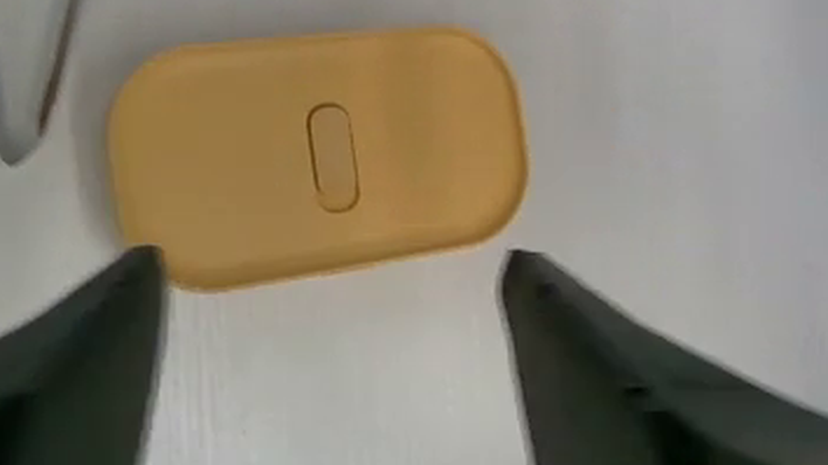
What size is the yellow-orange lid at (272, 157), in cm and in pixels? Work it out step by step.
Actual size ~ 18.2 cm
Edge pixels: (114, 179), (520, 125)
Size in pixels = sqrt((520 - 114)**2 + (179 - 125)**2) = 410 px
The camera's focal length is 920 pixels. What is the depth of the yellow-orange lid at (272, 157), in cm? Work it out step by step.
Distance = focal length * actual size / size in pixels = 920 * 18.2 / 410 = 40.8 cm
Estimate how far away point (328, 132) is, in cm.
38.7
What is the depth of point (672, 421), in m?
0.081
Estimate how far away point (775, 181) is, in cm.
53.7
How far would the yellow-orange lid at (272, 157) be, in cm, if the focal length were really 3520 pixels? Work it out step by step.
Distance = focal length * actual size / size in pixels = 3520 * 18.2 / 410 = 156.3 cm
